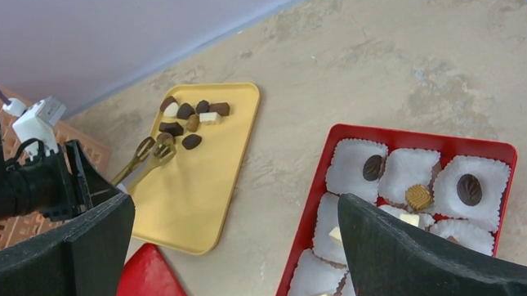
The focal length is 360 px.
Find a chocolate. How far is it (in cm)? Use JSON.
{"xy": [469, 187], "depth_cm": 40.1}
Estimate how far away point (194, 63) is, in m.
0.736
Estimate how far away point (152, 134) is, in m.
0.700
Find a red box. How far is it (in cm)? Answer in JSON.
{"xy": [452, 145], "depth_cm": 41.5}
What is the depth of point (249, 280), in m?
0.495
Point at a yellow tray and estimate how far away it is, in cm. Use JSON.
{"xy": [182, 195], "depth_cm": 61.0}
